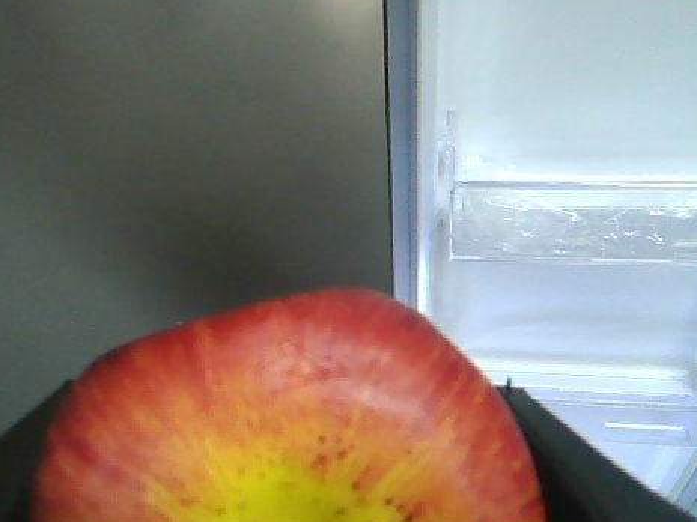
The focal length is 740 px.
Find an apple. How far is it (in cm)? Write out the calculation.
Position in the image: (294, 464)
Edge pixels: (41, 462), (532, 462)
Size in the image = 532 − 41 = 491 px
Real size ≈ 6.1 cm
Distance from the camera = focal length × real size / size in the image = 740 × 6.1 / 491 = 9.2 cm
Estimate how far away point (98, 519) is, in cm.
8.5
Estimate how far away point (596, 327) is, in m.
0.73
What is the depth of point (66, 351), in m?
1.30
